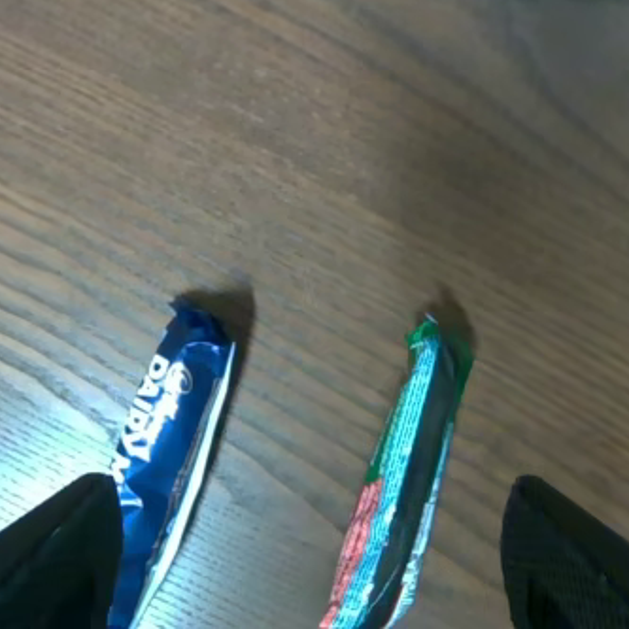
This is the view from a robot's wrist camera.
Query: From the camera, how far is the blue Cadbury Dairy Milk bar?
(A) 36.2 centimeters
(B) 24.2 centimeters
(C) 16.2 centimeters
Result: B
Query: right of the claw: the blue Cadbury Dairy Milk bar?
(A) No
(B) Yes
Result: A
